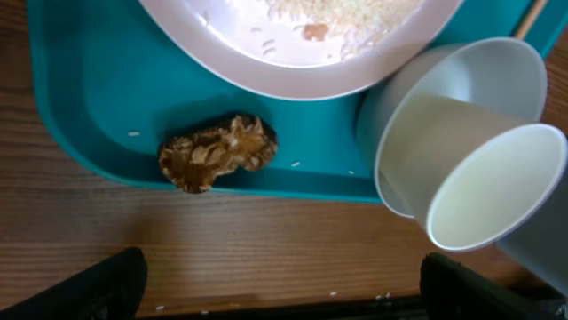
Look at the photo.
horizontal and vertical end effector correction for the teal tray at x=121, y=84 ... left by 8.4 cm, up by 4.2 cm
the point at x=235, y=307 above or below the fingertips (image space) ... below
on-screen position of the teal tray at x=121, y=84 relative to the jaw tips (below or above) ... above
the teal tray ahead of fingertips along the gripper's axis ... 7.9 cm
